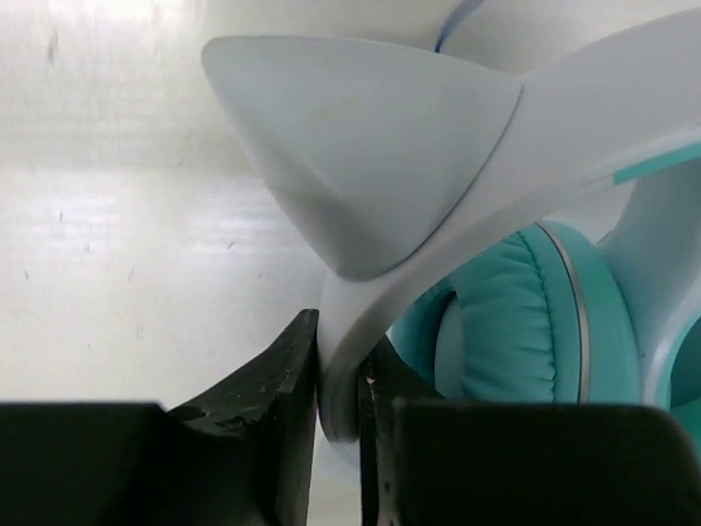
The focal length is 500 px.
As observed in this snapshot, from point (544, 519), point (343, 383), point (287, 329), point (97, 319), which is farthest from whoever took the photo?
point (97, 319)

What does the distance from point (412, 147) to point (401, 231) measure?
1.4cm

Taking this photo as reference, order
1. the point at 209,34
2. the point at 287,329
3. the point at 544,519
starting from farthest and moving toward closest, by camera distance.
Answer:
the point at 209,34
the point at 287,329
the point at 544,519

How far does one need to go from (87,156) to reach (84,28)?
0.042m

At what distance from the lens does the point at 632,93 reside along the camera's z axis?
0.072 m

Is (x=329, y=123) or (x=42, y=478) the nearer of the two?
(x=42, y=478)

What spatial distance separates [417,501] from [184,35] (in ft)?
0.565

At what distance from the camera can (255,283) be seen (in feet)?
0.703

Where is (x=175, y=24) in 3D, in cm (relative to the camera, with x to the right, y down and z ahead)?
(-5.7, -7.8, 16.3)

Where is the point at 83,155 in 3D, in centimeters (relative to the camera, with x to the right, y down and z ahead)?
(-9.5, -3.9, 17.7)

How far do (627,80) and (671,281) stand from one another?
0.040 meters

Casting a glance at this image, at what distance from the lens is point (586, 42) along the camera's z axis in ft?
0.620

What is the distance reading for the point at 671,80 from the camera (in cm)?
7.1

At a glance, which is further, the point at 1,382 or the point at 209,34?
the point at 1,382

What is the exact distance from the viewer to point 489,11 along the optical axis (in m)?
0.178

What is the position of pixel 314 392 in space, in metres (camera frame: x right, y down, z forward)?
(-0.009, 0.033, 0.127)

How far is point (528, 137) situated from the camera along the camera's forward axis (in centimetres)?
7.8

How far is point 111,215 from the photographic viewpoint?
18.9 centimetres

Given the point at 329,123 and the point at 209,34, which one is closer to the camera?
the point at 329,123

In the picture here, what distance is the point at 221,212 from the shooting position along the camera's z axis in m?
0.196

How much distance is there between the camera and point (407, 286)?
88 millimetres

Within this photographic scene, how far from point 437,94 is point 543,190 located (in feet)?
0.078

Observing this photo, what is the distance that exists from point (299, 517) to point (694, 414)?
0.291ft
